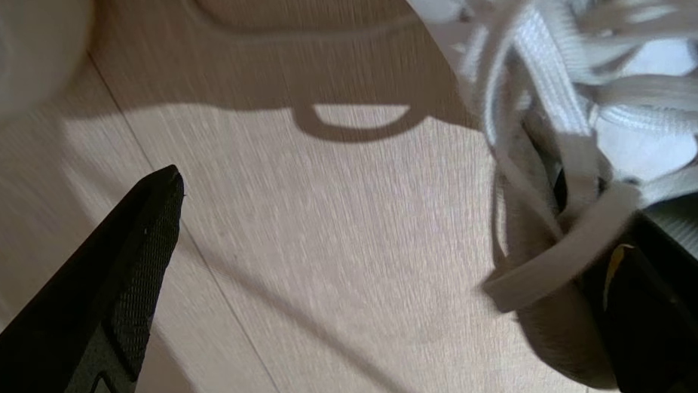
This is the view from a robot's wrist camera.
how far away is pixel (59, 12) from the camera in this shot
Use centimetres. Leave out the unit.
18.2
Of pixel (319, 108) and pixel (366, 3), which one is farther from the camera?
pixel (319, 108)
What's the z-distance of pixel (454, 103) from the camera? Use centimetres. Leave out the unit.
19.4
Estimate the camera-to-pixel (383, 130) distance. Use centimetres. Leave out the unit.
20.6
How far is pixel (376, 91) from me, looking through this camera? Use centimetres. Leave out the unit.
19.6
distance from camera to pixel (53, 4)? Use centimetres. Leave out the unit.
18.0
